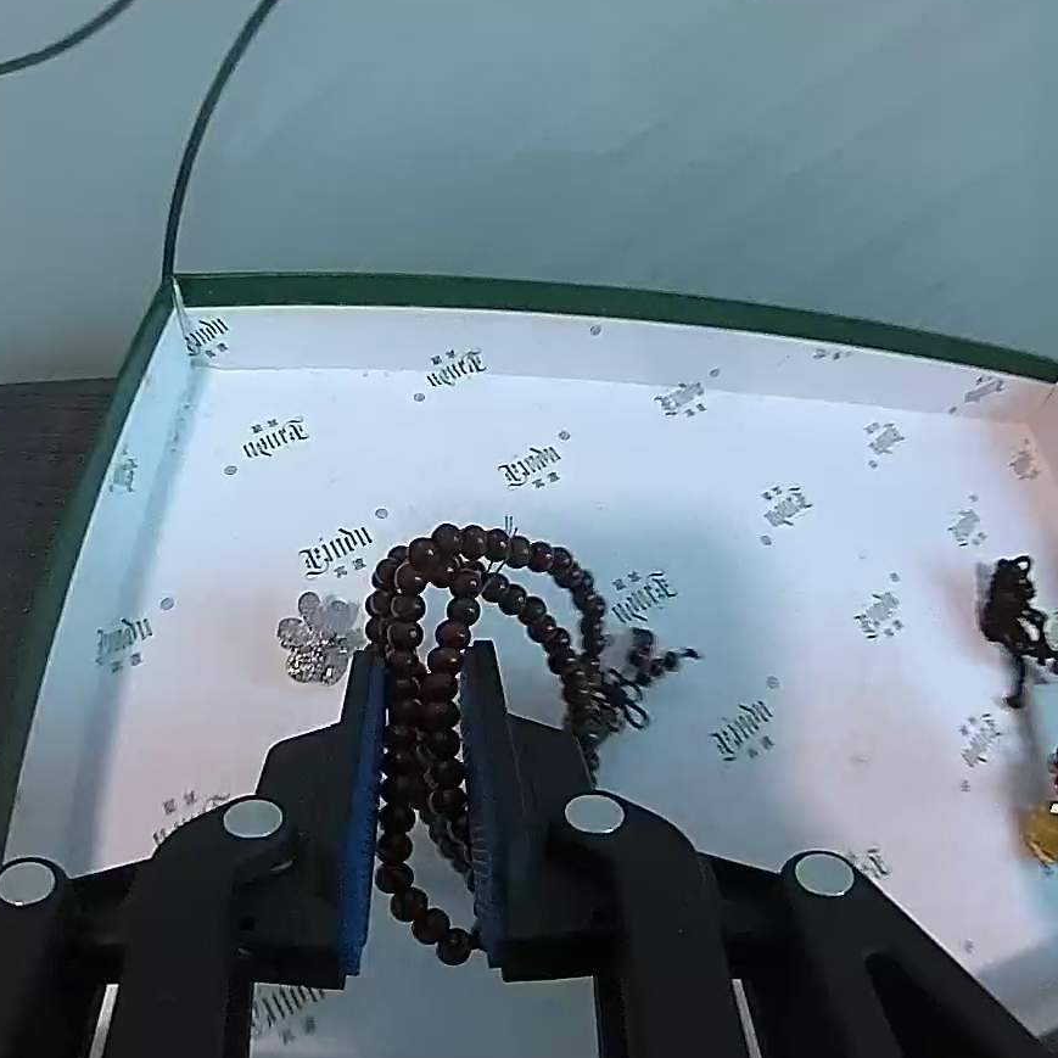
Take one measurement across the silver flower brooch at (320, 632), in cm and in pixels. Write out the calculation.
Actual span ≈ 2.3 cm
Edges: (293, 681), (339, 599)
Span in pixels = √((339 - 293)² + (681 - 599)²) = 94 px
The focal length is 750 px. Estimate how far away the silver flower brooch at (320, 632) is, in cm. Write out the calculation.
Depth = focal length · actual span / span in pixels = 750 · 2.3 / 94 = 18.4 cm
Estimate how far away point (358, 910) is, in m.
0.067
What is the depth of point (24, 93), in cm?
18.2
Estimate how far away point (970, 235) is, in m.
0.229
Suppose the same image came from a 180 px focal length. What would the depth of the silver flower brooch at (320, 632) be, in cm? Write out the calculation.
Depth = focal length · actual span / span in pixels = 180 · 2.3 / 94 = 4.4 cm
